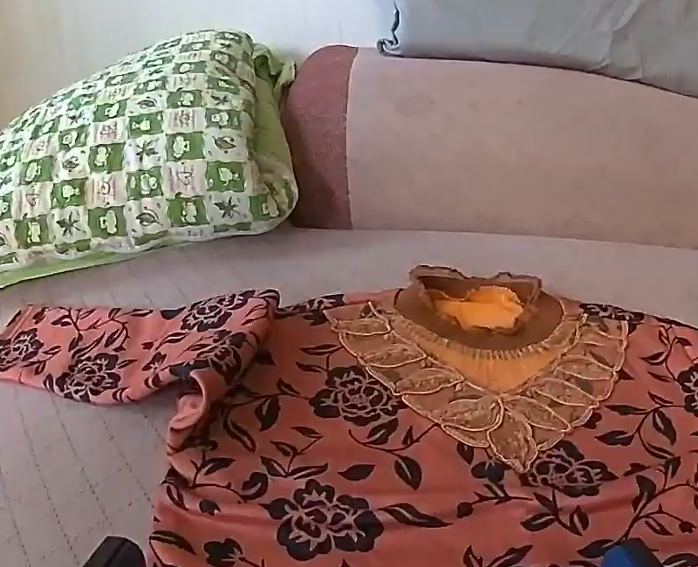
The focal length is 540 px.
Q1. Of point 324,79 and point 48,265, is the latter farther from the camera?
A1. No

Q2. I want to know how far point 229,457 is from the camera. Use a full sentence.
A2. Point 229,457 has a depth from the camera of 14.1 in.

Q3. What's the depth of point 421,216 in this frame? Use a full sentence.
A3. Point 421,216 has a depth from the camera of 28.7 in.

Q4. Measure how far point 324,79 and point 242,544 are from each other. Use a full sentence.
A4. A string stretched from point 324,79 to point 242,544 would measure 25.9 in.

